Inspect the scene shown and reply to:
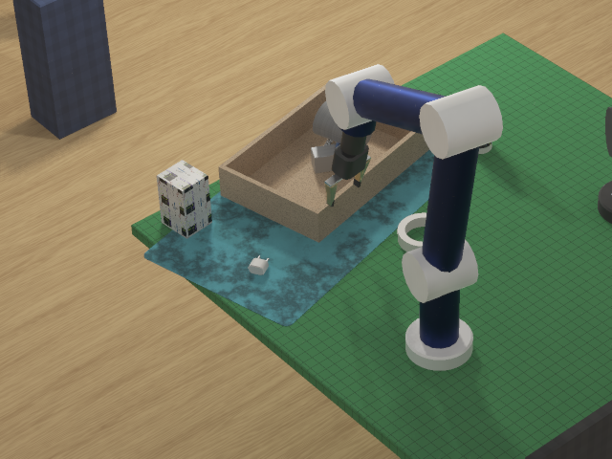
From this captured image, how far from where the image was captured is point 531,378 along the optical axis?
139.21 inches

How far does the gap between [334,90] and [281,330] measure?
47.0 centimetres

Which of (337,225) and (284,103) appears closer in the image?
(337,225)

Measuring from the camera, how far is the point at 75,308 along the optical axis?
4.641m

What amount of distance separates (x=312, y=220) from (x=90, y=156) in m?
1.416

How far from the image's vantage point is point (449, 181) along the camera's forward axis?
325.4 cm

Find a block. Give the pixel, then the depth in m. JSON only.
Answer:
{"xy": [322, 158], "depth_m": 4.001}

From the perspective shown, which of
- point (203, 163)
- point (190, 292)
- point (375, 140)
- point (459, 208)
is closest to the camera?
point (459, 208)

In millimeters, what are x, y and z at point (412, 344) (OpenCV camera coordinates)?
(198, 214, 3566)

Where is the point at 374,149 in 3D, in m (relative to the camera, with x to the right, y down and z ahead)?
(0.145, -0.170, 4.081)

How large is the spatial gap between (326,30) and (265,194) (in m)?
1.726

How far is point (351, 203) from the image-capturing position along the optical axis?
3899 millimetres

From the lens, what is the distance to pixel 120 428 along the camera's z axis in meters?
4.321

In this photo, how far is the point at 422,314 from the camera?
11.574 ft

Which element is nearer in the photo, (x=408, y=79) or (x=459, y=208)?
(x=459, y=208)

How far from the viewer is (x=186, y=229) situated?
152.15 inches

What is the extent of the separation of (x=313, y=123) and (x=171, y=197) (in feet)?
1.196

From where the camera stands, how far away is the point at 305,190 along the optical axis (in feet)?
13.062
